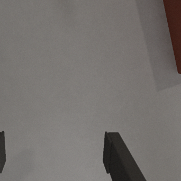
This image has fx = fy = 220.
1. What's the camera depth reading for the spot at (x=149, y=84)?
238 mm
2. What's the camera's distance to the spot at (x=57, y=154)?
244 mm
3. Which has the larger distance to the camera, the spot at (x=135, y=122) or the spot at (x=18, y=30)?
The spot at (x=135, y=122)
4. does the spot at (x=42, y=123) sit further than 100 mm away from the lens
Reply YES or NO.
YES
